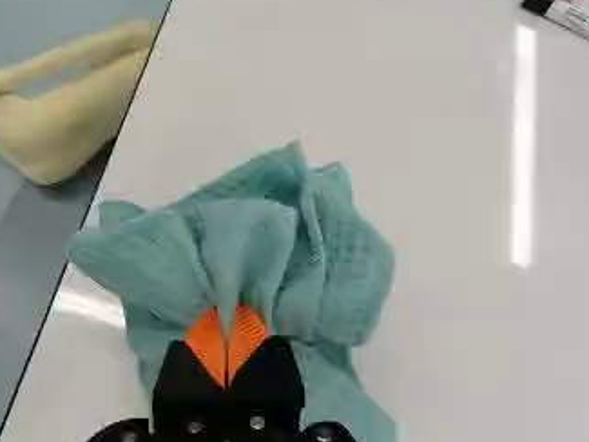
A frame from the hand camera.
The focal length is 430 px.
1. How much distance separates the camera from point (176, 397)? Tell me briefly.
In camera coordinates, point (176, 397) has a depth of 12.1 centimetres.
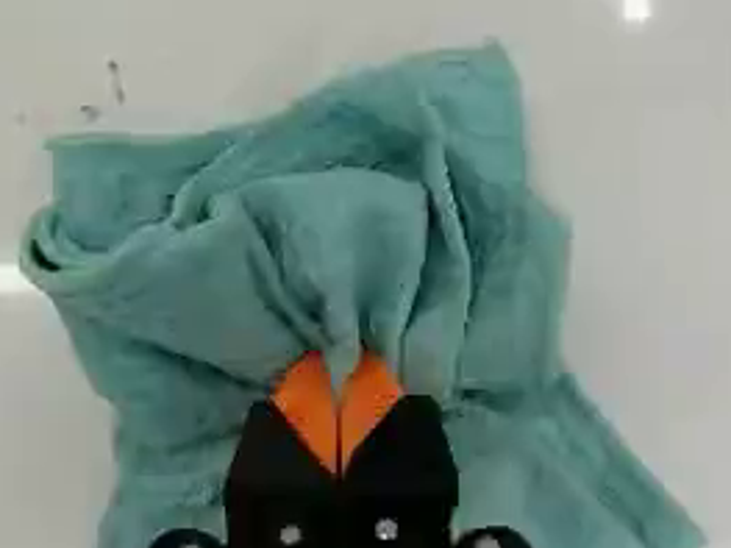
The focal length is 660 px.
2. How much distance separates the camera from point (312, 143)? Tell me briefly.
In camera coordinates, point (312, 143) has a depth of 18.6 centimetres.
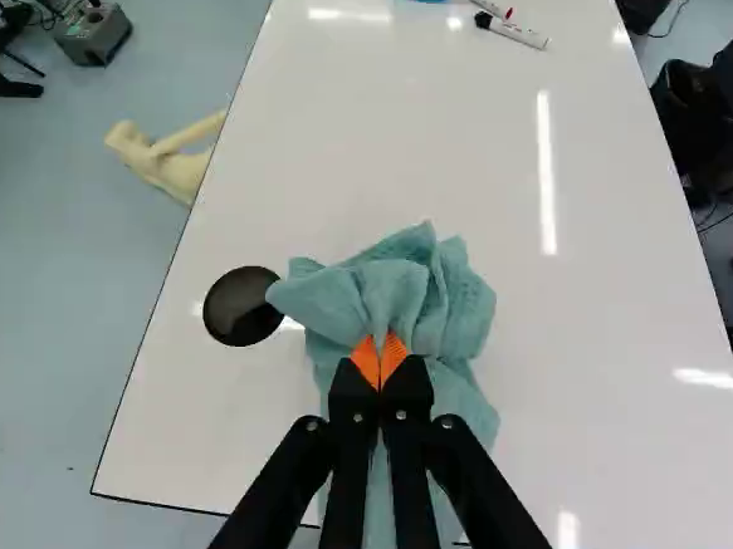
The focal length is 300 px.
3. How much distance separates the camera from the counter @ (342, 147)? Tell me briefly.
In camera coordinates, the counter @ (342, 147) has a depth of 40.8 centimetres.
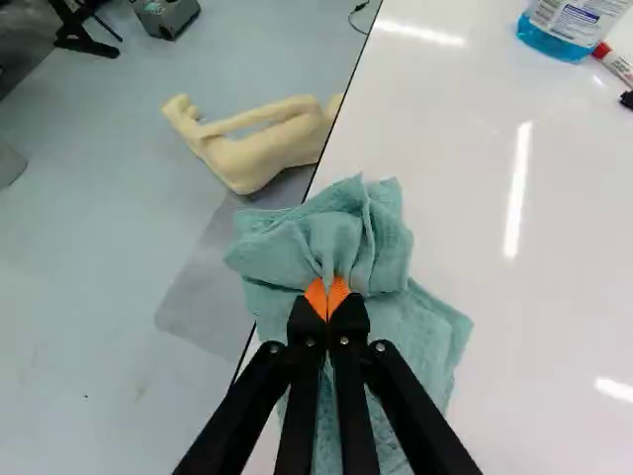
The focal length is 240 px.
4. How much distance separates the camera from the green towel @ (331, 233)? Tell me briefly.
In camera coordinates, the green towel @ (331, 233) has a depth of 15.7 centimetres.
